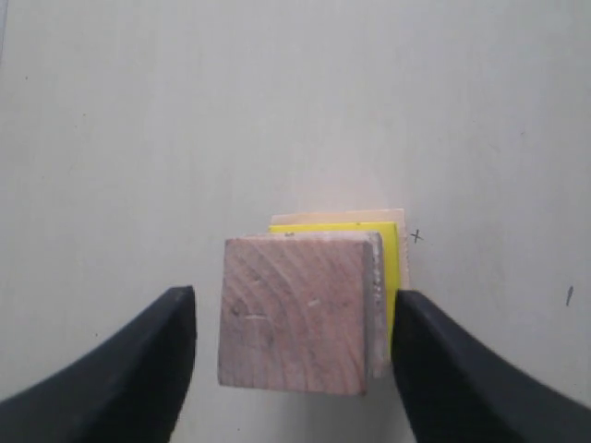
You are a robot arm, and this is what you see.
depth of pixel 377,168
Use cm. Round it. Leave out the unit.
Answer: 35
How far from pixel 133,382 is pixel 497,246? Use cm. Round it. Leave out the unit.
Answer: 30
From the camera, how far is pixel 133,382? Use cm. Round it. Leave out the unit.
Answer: 8
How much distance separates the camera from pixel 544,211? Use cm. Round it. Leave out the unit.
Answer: 32
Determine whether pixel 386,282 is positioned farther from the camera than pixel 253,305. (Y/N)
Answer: Y.
